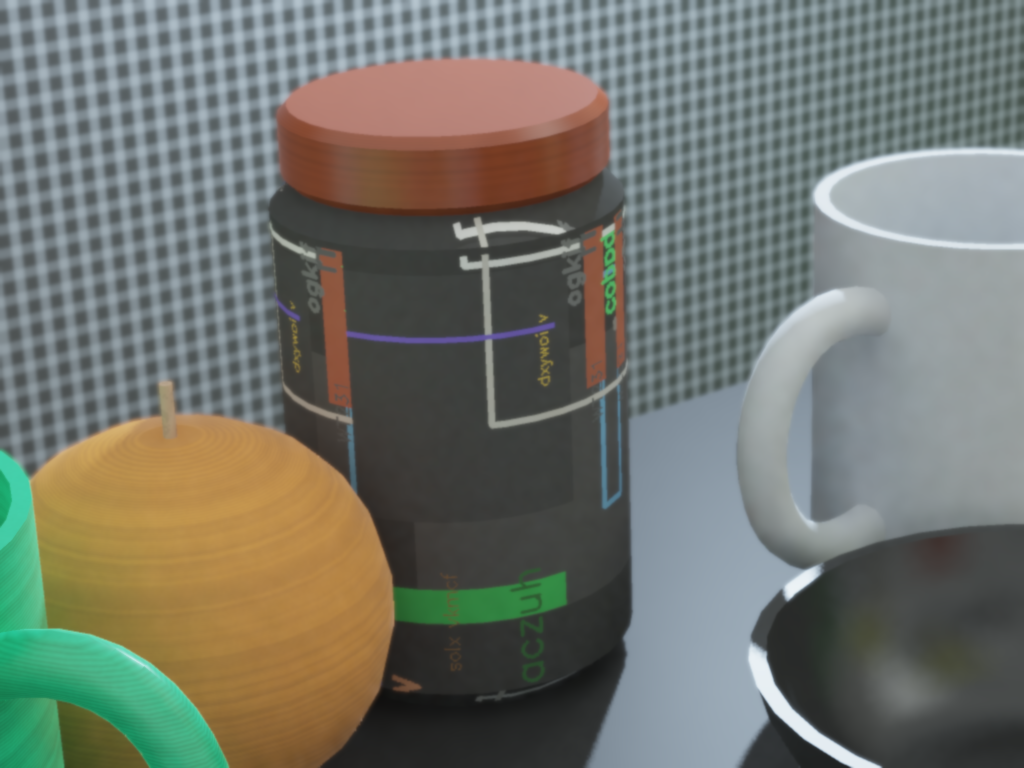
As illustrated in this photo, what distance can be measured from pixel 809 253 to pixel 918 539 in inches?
24.11

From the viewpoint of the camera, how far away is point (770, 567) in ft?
1.725

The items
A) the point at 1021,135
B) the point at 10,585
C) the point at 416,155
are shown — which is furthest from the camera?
the point at 1021,135

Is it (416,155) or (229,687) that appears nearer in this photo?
(229,687)

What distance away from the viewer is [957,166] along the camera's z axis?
52.4 cm

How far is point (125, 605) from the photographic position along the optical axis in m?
0.399

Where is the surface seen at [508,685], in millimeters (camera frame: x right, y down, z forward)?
(-1, 59, 464)

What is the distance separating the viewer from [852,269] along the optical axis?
0.478m

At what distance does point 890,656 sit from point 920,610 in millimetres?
12

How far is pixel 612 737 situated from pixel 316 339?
3.77 inches

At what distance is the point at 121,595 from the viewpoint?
1.311ft

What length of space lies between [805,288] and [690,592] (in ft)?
1.866

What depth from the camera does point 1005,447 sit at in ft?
1.556

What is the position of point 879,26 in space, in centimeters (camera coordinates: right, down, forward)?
(16.3, -15.9, 105.2)

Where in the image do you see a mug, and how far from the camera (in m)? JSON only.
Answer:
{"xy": [898, 360], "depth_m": 0.476}

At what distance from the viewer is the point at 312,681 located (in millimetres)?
410

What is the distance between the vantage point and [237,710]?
40.3 centimetres

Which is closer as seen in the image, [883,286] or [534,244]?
[534,244]
